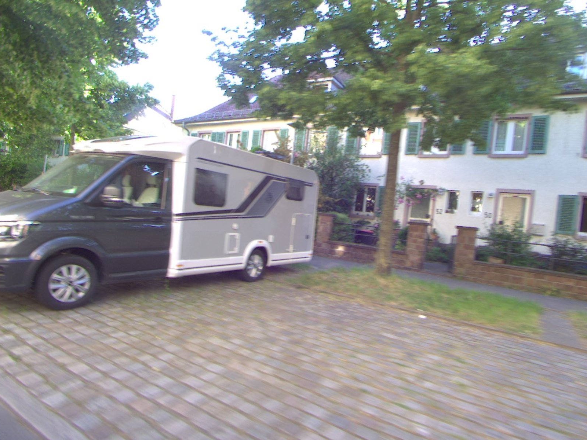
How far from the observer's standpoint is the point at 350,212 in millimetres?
17071

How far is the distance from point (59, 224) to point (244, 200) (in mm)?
3238

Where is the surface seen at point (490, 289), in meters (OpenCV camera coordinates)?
(5.24, 1.77, 9.37)

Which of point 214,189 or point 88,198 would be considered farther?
point 214,189

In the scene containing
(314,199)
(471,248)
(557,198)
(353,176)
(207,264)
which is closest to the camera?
(207,264)

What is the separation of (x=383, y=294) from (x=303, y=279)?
1.83 meters

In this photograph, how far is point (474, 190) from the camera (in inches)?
556

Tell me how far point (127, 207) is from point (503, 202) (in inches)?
531

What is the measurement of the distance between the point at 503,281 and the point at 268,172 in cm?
731

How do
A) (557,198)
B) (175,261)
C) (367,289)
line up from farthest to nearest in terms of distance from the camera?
(557,198), (367,289), (175,261)

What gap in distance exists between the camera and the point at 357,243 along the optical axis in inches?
545

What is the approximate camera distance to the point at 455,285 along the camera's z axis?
376 inches

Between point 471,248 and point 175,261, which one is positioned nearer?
point 175,261

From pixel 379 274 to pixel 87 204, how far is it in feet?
19.4

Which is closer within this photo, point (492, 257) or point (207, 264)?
point (207, 264)

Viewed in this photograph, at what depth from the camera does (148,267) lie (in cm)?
569

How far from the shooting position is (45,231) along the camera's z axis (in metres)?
4.53

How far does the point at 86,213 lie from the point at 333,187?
12710 mm

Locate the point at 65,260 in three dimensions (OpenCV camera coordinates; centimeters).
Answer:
(-292, 50, 475)

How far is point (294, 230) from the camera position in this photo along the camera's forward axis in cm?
877

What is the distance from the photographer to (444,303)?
22.9 feet

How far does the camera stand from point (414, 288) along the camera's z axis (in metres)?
7.89

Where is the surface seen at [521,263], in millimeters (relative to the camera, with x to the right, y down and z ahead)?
(6813, 1241, 10509)
